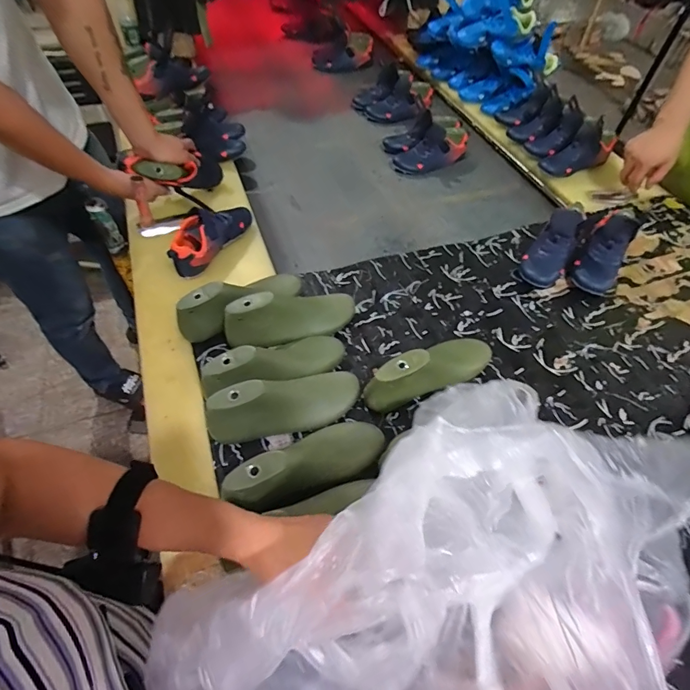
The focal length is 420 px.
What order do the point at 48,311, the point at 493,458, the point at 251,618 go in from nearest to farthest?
the point at 251,618
the point at 493,458
the point at 48,311

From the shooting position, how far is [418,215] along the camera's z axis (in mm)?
1038

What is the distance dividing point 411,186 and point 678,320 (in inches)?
26.11

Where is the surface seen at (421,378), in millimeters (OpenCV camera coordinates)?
(113, 49, 615)

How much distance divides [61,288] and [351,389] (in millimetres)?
830

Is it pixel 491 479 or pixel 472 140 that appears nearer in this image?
pixel 491 479

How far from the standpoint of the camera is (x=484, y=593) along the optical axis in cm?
27.9

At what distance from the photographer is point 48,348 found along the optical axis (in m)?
1.492

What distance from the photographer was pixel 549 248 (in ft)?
2.681

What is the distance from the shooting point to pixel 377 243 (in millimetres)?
998

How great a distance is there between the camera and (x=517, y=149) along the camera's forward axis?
1.158m

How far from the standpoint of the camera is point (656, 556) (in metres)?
0.388

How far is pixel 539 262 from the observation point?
32.42 inches

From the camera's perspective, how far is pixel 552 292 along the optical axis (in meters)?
0.815

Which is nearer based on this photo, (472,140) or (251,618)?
(251,618)

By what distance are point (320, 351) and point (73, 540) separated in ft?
1.289

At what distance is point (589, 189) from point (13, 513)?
1260 mm

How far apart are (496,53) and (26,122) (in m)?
1.180

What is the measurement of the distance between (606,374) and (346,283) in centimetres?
48.1

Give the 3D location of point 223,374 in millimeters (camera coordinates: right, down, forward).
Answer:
(-169, 42, 584)

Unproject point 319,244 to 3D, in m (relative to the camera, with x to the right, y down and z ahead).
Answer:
(-0.060, -0.239, 0.997)

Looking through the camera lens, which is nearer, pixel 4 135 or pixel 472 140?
pixel 4 135

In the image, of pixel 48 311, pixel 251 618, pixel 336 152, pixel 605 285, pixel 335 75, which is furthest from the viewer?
pixel 335 75
